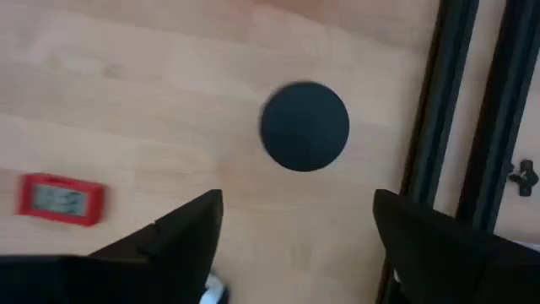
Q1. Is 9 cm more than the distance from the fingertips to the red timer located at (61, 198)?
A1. no

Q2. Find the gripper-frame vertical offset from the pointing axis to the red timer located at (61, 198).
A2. 5.9 cm down

